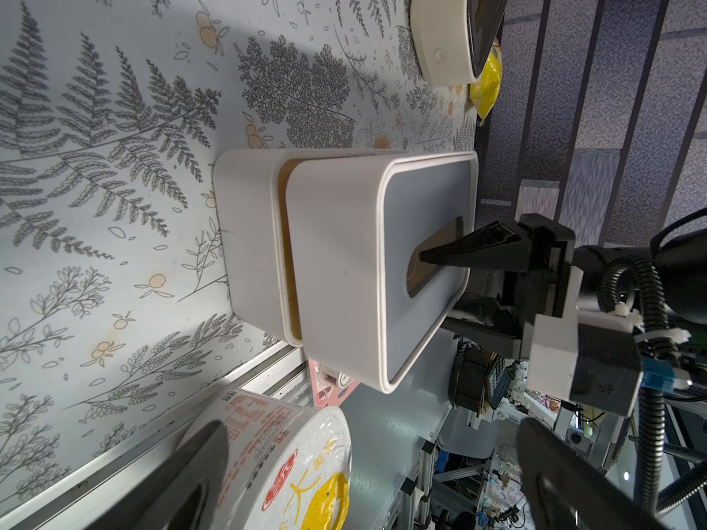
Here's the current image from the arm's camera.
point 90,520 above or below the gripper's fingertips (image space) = below
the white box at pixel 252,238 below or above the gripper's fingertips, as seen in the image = above
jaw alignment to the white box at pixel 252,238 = 0.072 meters left; 0.017 meters up
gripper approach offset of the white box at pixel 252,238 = 0.109 meters
